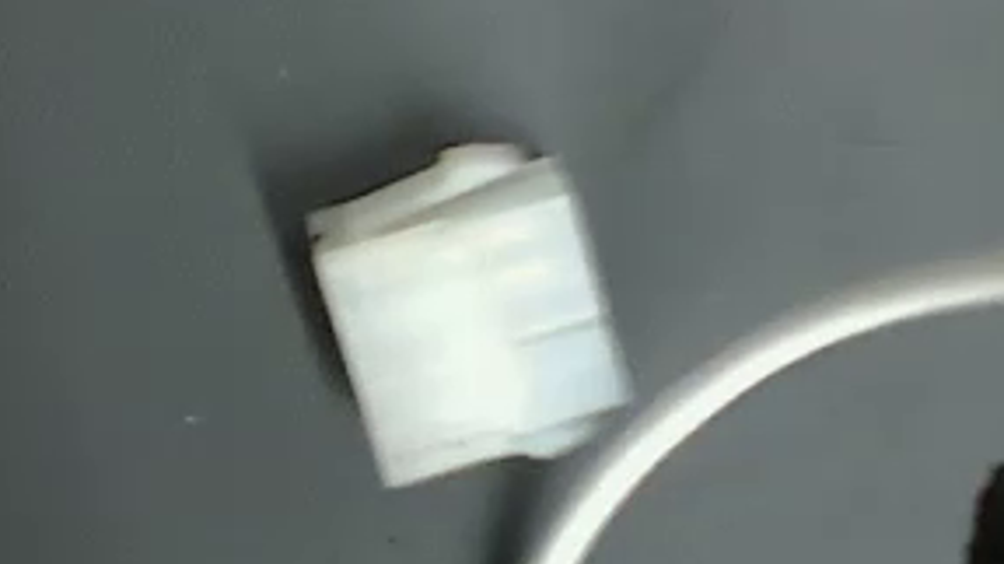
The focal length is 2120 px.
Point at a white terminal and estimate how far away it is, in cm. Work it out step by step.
Position in the image: (463, 317)
Edges: (419, 161), (505, 461)
Span in the image = sqrt((505 - 419)^2 + (461 - 161)^2) = 312 px
Physical span ≈ 2.9 cm
Distance from the camera = focal length * physical span / span in the image = 2120 * 2.9 / 312 = 19.7 cm
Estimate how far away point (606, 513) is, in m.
0.202
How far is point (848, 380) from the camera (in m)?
0.209
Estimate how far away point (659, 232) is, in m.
0.202
